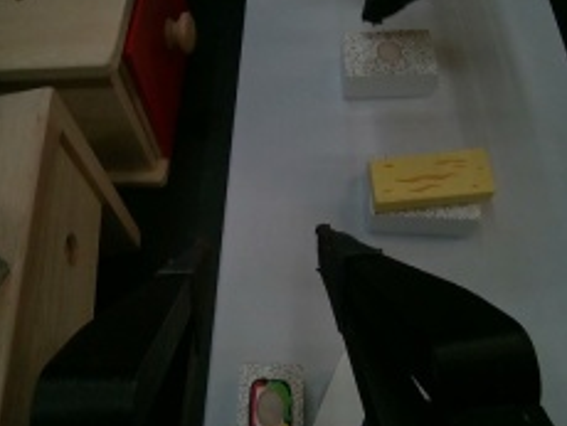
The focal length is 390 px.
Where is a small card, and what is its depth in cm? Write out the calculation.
Pixel: (269, 422)
Endpoints: (237, 411), (301, 411)
Apparent span = 301 - 237 = 64 px
True span ~ 3.5 cm
Distance = focal length * true span / apparent span = 390 * 3.5 / 64 = 21.3 cm
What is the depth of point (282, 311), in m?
0.250
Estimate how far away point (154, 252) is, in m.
0.288
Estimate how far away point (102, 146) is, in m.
0.287
